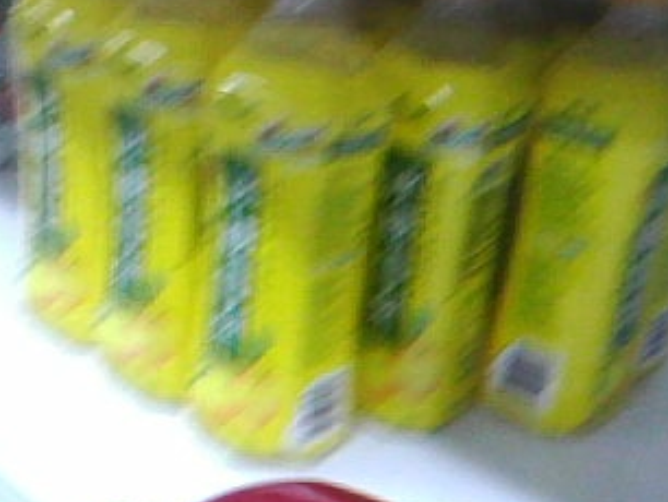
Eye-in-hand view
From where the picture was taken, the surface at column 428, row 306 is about 46.0 centimeters away.
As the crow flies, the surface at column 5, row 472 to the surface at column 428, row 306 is 19.4 centimeters.
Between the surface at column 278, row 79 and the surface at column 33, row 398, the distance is 19.9 centimeters.
